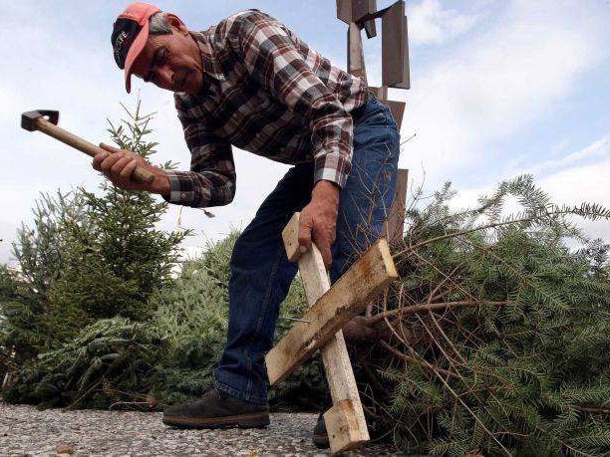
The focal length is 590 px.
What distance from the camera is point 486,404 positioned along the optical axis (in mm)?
2273

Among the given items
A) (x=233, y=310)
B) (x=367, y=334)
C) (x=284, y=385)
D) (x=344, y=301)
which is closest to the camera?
(x=344, y=301)

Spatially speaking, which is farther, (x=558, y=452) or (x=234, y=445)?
(x=234, y=445)

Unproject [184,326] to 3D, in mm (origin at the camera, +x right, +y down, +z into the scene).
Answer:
(-1161, 944, 5741)

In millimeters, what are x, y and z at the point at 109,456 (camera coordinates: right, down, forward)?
(-804, 937, 2437)

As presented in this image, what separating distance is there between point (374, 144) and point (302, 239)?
756 millimetres

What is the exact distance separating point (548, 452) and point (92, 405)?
359 centimetres

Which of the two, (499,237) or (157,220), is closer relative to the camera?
(499,237)

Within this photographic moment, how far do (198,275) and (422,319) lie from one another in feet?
15.1

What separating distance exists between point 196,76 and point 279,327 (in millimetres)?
2482

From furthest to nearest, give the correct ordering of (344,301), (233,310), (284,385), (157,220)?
(157,220) → (284,385) → (233,310) → (344,301)

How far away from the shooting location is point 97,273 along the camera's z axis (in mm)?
6592

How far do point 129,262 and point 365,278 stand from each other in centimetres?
565

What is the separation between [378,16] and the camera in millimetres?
6710

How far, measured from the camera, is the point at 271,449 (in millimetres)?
2546

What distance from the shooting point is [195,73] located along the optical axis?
277 cm

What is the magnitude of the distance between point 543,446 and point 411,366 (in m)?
0.56

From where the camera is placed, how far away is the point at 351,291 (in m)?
2.08

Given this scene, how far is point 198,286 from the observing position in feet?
20.9

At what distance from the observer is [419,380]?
7.84 feet

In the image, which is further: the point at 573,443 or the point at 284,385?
the point at 284,385

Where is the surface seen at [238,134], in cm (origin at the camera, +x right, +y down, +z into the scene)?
(-34, -49, 309)

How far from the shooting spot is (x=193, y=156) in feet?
11.2
